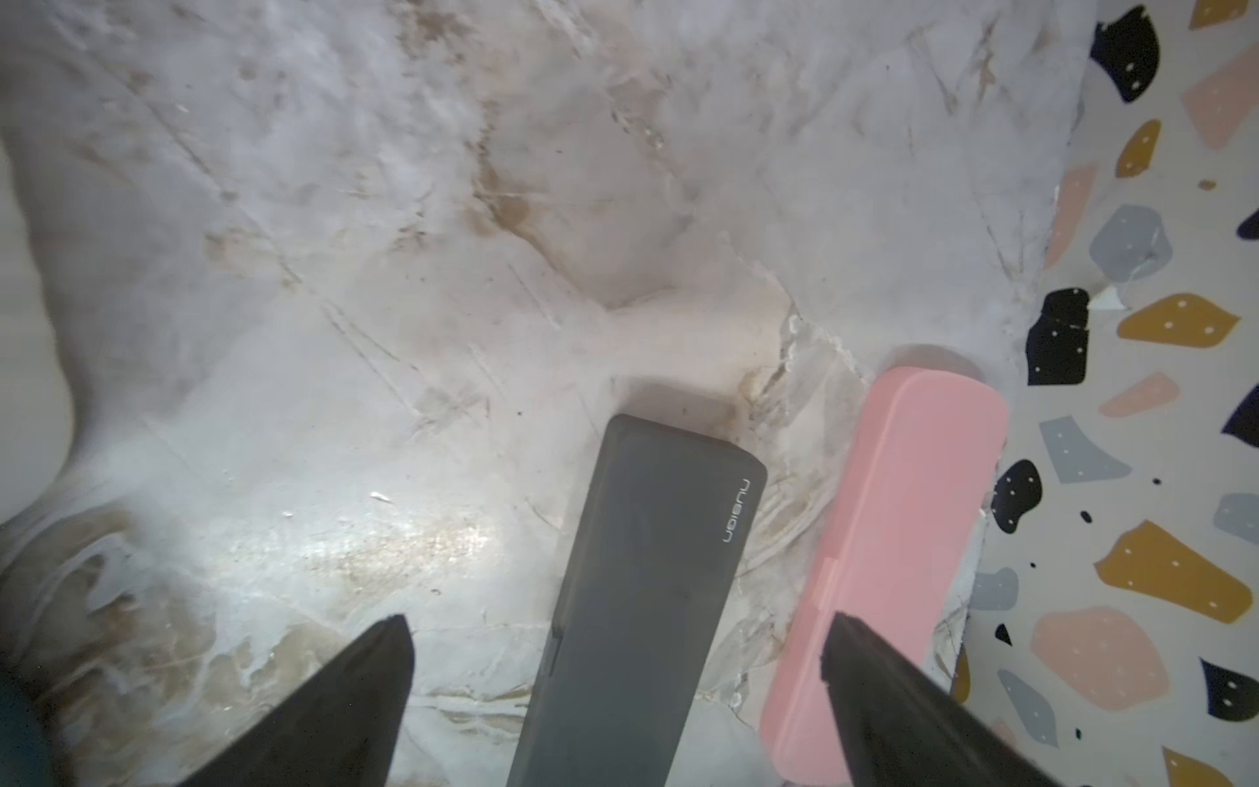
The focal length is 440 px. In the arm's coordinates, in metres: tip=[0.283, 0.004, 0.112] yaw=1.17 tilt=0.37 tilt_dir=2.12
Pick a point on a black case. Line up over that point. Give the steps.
Black case: at (675, 487)
Where the gripper would land: (573, 473)
Gap right in the picture ≈ 0.039 m
Gap up in the picture ≈ 0.000 m
Picture right, in the arm's axes = (cos(yaw), sin(yaw)) = (cos(1.17), sin(1.17)) = (0.390, 0.921)
Picture up, in the arm's axes = (-sin(yaw), cos(yaw)) = (-0.921, 0.390)
Move = gap right · picture right + gap up · picture up = 0.039 · (0.390, 0.921) + 0.000 · (-0.921, 0.390) = (0.015, 0.036) m
Target = tip + move = (0.283, 0.004) + (0.015, 0.036) = (0.298, 0.040) m
Distance to move = √(0.015² + 0.036²) = 0.039 m
Lined up before the move (within 0.02 m)? 0.039 ≥ 0.02, so no
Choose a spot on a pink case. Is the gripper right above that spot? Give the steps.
Pink case: at (920, 471)
Where the gripper would land: (573, 473)
Gap right in the picture ≈ 0.169 m
Gap up in the picture ≈ -0.007 m
Picture right, in the arm's axes = (cos(yaw), sin(yaw)) = (cos(1.17), sin(1.17)) = (0.390, 0.921)
Picture up, in the arm's axes = (-sin(yaw), cos(yaw)) = (-0.921, 0.390)
Move = gap right · picture right + gap up · picture up = 0.169 · (0.390, 0.921) + (-0.007) · (-0.921, 0.390) = (0.072, 0.153) m
Target = tip + move = (0.283, 0.004) + (0.072, 0.153) = (0.355, 0.157) m
Distance to move = √(0.072² + 0.153²) = 0.169 m
Lined up (within 0.02 m)? 0.169 ≥ 0.02, so no
